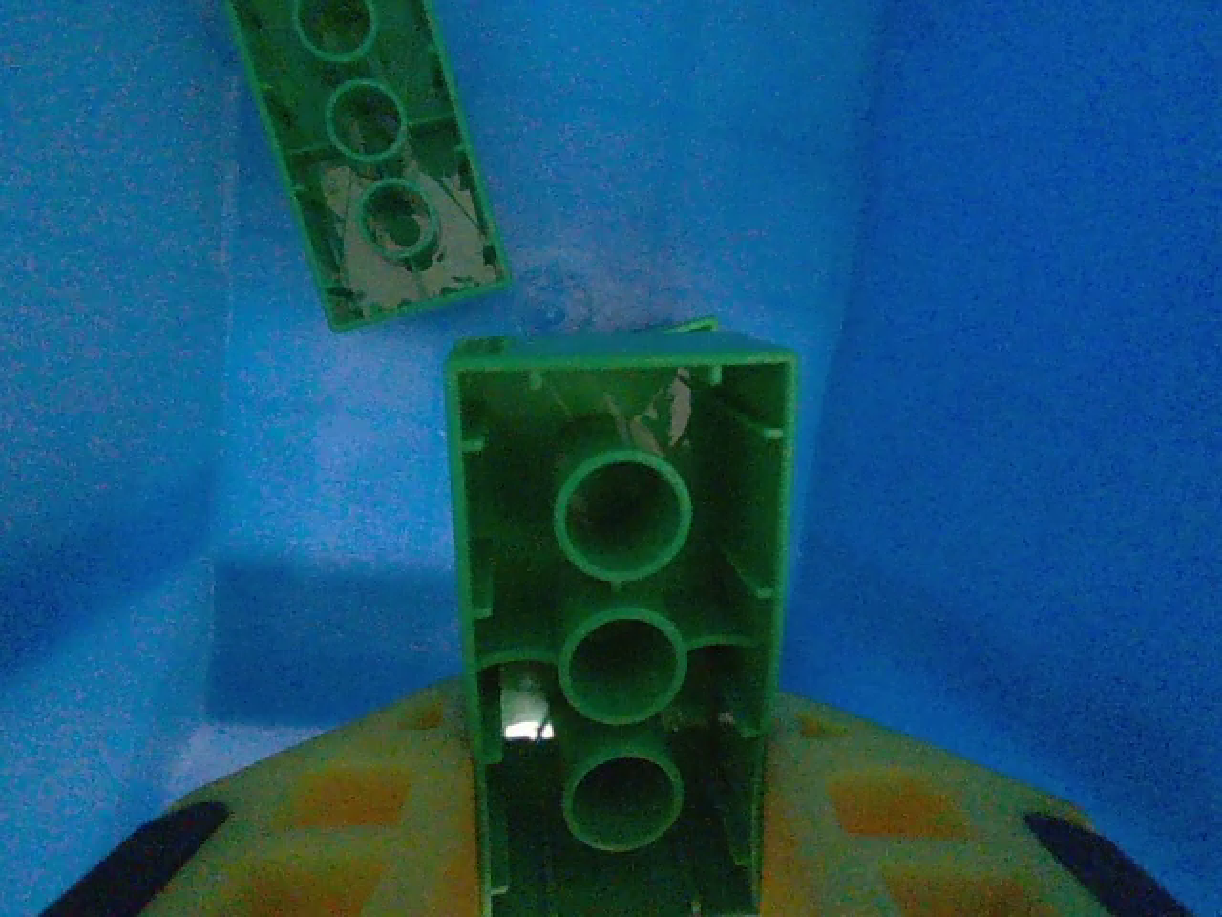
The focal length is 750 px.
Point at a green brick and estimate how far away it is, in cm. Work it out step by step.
Position in the image: (350, 75)
Opposite edges: (280, 169), (462, 116)
Size in the image = √((462 - 280)² + (169 - 116)²) = 190 px
True size ≈ 3.1 cm
Depth = focal length × true size / size in the image = 750 × 3.1 / 190 = 12.2 cm
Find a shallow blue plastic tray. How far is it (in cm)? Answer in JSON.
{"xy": [722, 138], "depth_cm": 15.1}
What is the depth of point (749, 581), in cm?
7.4
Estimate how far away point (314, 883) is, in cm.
5.8
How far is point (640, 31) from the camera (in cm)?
14.5
